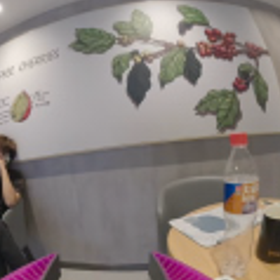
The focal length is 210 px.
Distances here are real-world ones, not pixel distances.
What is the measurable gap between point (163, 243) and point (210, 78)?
3.827 ft

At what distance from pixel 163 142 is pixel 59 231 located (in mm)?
1116

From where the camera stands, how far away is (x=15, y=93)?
1.500 meters

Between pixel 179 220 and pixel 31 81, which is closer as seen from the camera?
pixel 179 220

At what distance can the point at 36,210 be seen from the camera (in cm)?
152.3

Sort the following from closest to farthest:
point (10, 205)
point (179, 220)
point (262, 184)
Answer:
point (179, 220) → point (10, 205) → point (262, 184)

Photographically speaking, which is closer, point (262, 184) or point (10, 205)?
point (10, 205)

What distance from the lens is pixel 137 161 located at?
58.55 inches

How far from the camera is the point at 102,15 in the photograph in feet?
4.868

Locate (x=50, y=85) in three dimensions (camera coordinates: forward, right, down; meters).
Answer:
(1.485, -0.678, -0.454)

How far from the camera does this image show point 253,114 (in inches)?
55.57

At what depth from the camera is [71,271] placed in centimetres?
147.6

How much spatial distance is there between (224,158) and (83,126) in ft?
3.511

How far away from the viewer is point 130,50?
1.462m

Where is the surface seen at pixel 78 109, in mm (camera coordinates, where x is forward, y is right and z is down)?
(1470, -441, -237)

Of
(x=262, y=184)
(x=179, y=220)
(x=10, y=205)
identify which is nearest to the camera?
(x=179, y=220)

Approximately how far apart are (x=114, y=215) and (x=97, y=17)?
1627mm

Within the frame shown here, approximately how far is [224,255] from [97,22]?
5.697ft

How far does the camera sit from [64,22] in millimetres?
1498

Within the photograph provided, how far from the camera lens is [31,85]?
1.493 metres

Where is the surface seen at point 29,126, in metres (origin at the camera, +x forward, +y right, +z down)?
(1.487, -0.872, -0.143)

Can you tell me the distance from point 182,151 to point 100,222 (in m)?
0.830
